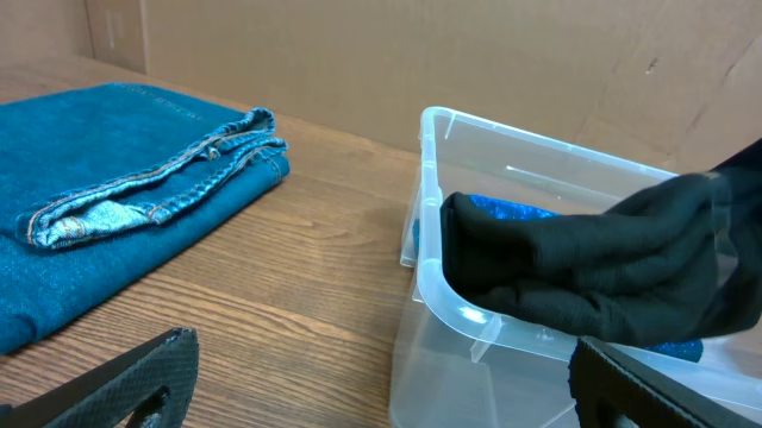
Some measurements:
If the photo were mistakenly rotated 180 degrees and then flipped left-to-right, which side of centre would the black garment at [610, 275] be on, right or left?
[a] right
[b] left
a
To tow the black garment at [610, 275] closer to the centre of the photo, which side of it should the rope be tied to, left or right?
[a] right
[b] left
b
